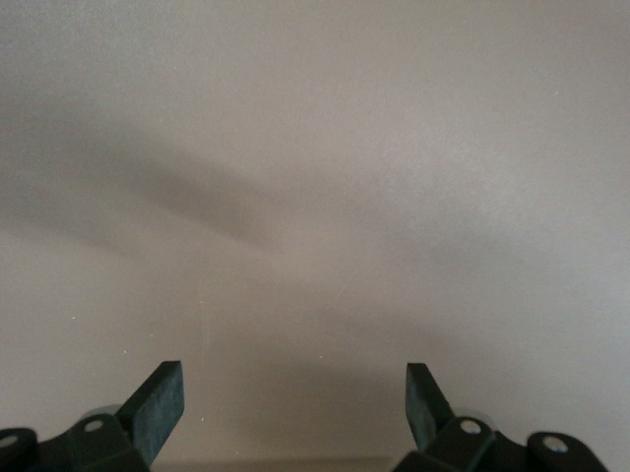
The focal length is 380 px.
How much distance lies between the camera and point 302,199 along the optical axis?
0.255 meters

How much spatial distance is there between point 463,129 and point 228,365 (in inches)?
9.45

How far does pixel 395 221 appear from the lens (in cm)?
27.0

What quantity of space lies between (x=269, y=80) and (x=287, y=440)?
28.5 centimetres

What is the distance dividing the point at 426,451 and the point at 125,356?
25.3 cm

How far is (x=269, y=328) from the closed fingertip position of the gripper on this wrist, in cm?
12.4

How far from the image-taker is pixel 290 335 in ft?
0.951

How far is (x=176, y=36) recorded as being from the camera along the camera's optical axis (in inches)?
8.42

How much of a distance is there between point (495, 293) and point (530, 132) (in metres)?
0.124

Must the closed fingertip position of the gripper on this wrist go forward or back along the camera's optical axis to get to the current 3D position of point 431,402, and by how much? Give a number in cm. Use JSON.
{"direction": "back", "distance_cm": 4.4}

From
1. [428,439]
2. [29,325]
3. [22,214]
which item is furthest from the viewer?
[29,325]

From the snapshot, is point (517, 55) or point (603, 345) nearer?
point (517, 55)

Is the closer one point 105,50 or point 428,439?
point 428,439

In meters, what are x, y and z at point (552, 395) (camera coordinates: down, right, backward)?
(0.144, 0.217, -0.349)

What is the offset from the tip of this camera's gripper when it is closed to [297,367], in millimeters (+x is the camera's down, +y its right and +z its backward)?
(38, -6, -137)

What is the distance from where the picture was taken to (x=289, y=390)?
30.8 cm

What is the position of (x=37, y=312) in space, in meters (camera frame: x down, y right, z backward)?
(0.049, -0.190, -0.256)

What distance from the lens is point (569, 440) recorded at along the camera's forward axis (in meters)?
0.095

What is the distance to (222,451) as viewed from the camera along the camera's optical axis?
32.1 centimetres

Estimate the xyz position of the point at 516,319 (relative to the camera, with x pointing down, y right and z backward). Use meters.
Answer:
(0.065, 0.163, -0.313)

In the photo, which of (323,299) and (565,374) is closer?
(323,299)

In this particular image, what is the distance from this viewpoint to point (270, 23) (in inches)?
8.58

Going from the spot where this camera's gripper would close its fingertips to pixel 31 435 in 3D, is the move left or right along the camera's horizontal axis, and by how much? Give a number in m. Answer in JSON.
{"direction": "left", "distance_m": 0.066}

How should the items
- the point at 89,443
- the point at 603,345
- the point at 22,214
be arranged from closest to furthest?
the point at 89,443
the point at 22,214
the point at 603,345

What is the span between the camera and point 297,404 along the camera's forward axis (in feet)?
1.029

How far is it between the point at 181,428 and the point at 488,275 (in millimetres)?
273

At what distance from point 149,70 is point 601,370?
436 mm
